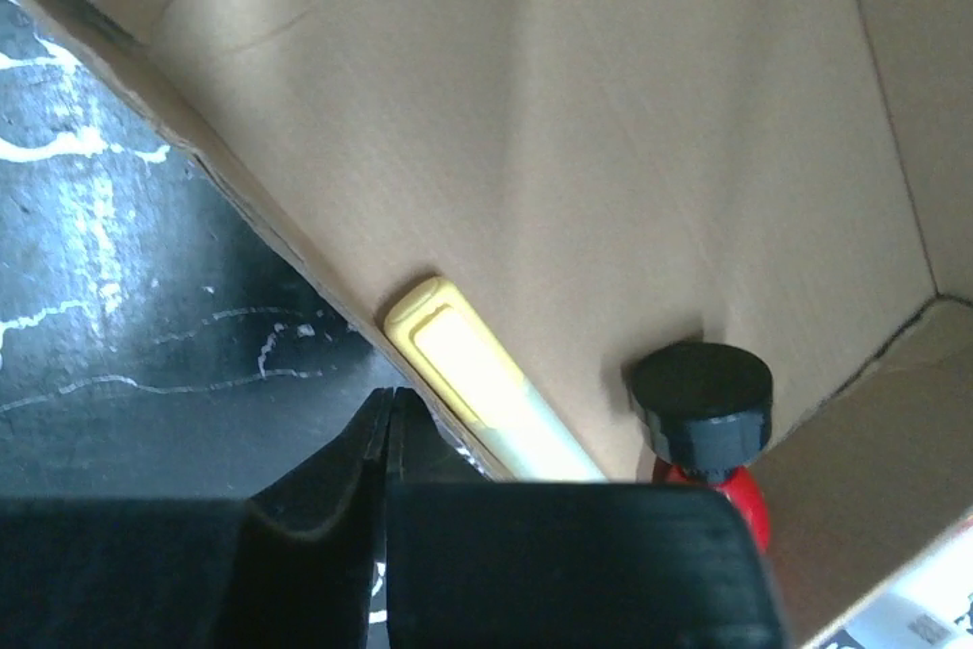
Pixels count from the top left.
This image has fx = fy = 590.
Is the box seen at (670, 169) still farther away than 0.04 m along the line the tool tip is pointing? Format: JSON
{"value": true}

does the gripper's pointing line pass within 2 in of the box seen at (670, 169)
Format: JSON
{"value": false}

